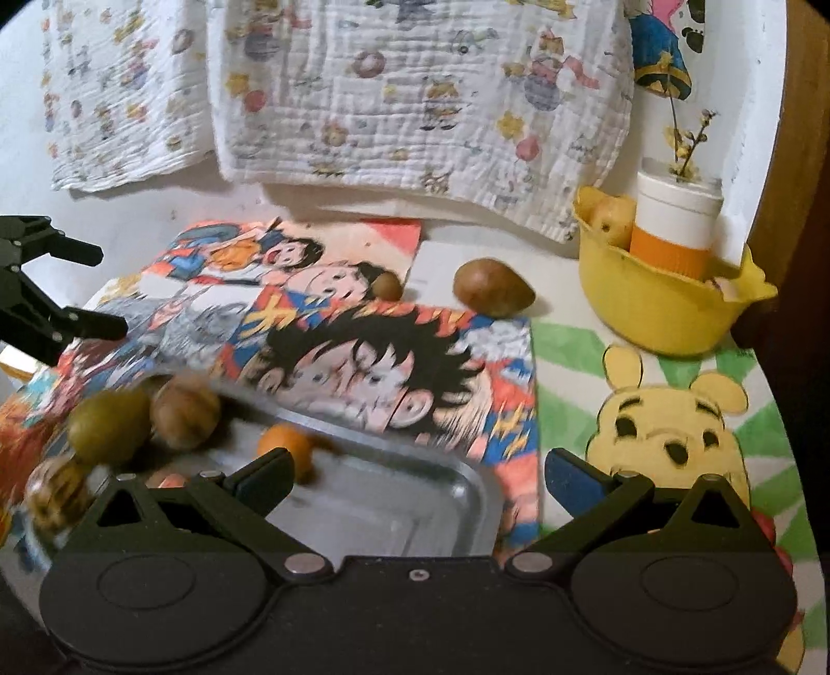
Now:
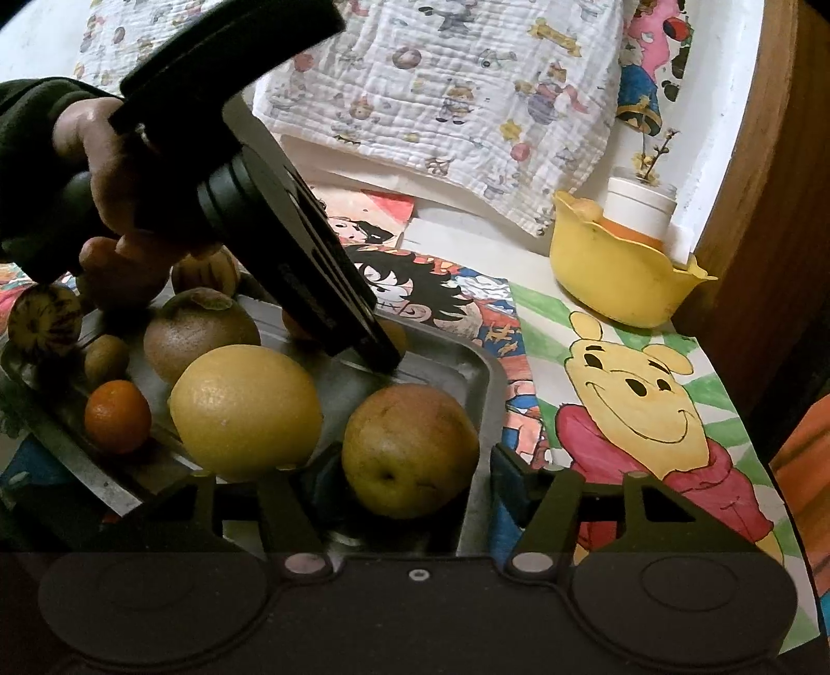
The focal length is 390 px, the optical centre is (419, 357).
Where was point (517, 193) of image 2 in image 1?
[533, 198]
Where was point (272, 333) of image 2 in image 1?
hidden
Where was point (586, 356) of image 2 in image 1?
[618, 422]
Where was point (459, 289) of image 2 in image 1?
[469, 353]
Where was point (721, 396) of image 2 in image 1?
[778, 436]
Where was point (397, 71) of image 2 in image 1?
[362, 82]
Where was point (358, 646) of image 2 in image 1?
on the gripper
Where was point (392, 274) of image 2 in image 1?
[390, 349]
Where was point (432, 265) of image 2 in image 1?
[438, 322]
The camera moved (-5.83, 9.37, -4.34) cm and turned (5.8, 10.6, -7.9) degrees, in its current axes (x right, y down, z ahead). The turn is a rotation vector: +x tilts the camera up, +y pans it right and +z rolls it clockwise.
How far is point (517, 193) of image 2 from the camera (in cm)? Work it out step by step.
Match in image 1: (533, 198)
Lens distortion: too large to triangulate
Depth ≈ 46.0 cm
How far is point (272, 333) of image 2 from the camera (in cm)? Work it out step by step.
Match in image 1: hidden, so can't triangulate
Depth ≈ 23.9 cm
